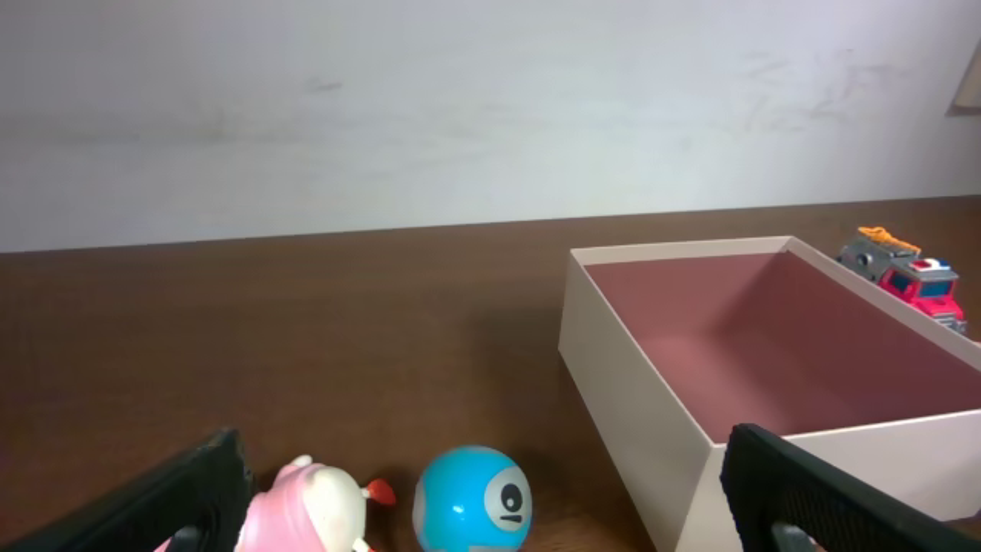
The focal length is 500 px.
Q: Putting the blue ball and the pink duck toy in a lunchbox without changing their sideways order in the image, on which side does the pink duck toy end up: left or right?
A: Left.
Q: Which direction, right or left as seen in the image, should the pink duck toy be nudged to get it closer to the blue ball?
A: Right.
